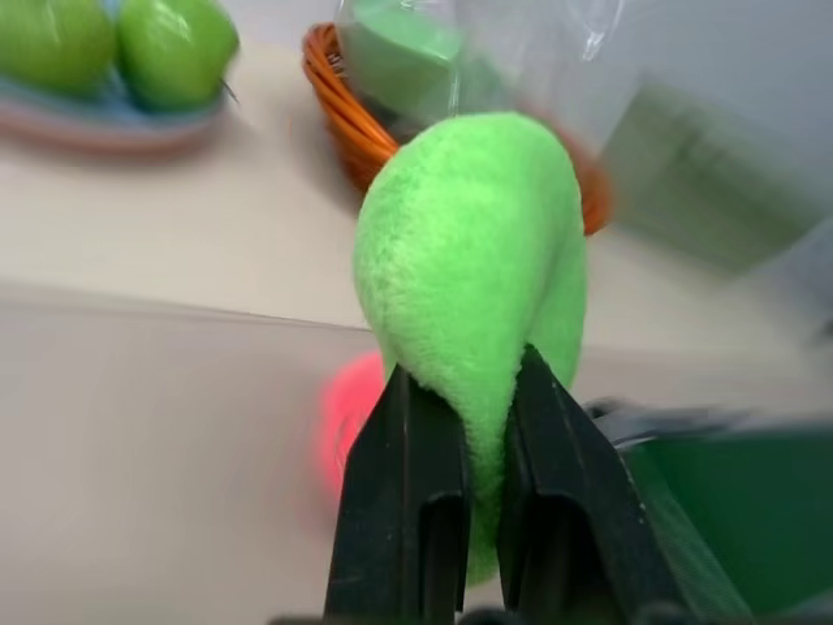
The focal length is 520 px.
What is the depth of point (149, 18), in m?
0.282
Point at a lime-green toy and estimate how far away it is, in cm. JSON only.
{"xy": [470, 267], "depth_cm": 6.8}
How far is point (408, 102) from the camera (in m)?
0.336
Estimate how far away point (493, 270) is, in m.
0.069
